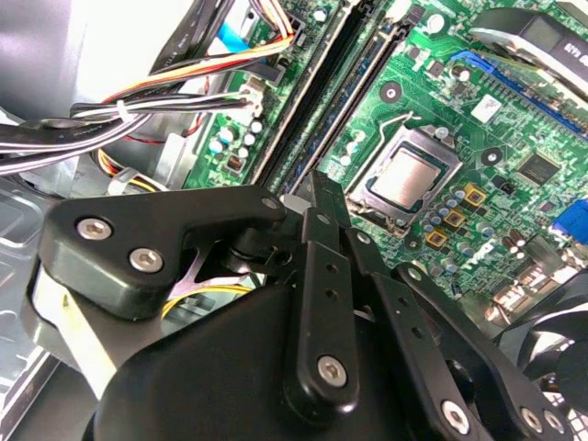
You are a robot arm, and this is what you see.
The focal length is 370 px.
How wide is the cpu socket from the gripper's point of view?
6.5 centimetres.
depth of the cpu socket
21.9 centimetres.
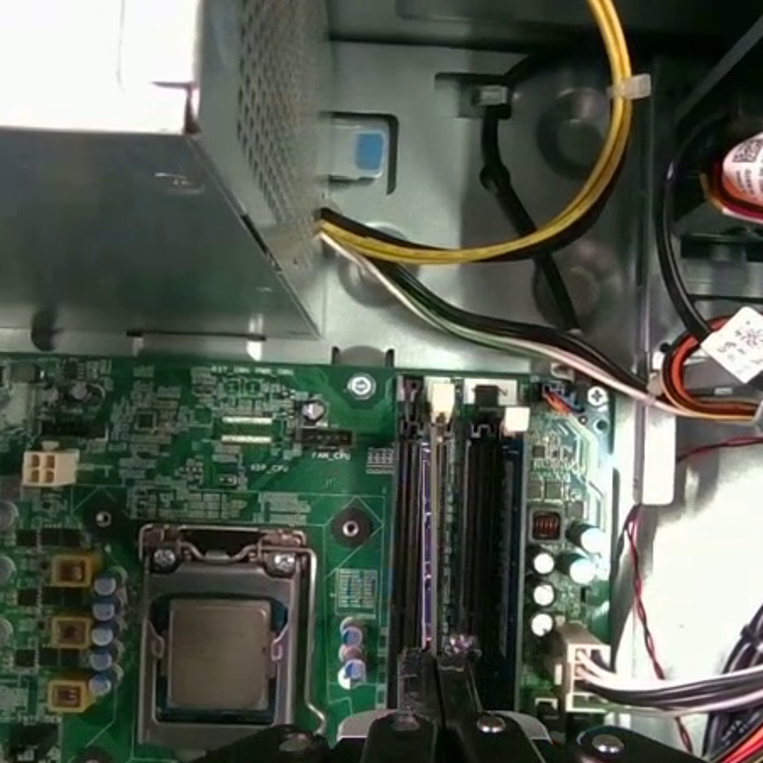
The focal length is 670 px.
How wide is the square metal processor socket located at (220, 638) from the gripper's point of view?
3.0 centimetres.
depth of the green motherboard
20.3 centimetres.
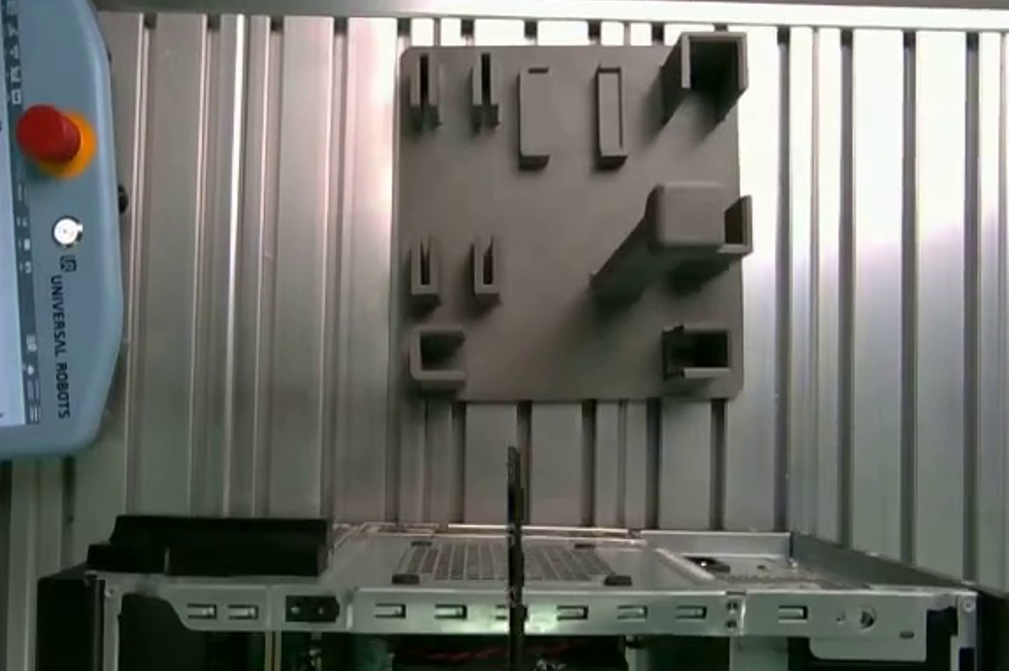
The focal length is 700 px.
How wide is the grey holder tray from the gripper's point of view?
20.2 centimetres.
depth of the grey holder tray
42.2 centimetres.
